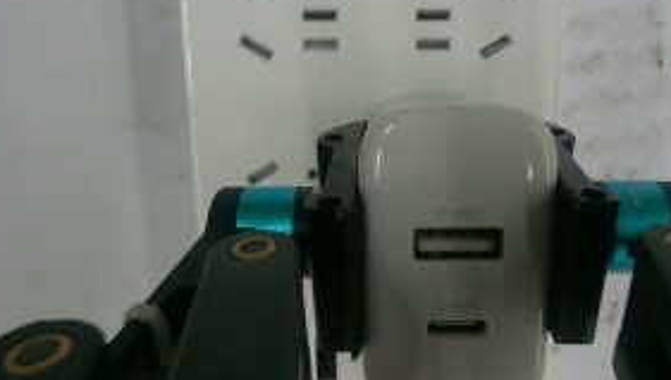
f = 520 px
Say the depth of the surface at (37, 378). Looks like 58 mm.
Which is closest to the camera between the surface at (275, 180) and the surface at (586, 197)? The surface at (586, 197) is the nearer one.
How far is the surface at (60, 37) from me, looking through this camera? Around 152 mm.
The surface at (617, 72) or the surface at (452, 347), which one's closer? The surface at (452, 347), by the look of it.
Is the surface at (450, 161) out past 210 mm from the camera? (Y/N) N.
How long would a straight line from the surface at (586, 197) to the surface at (275, 180) be? approx 70 mm
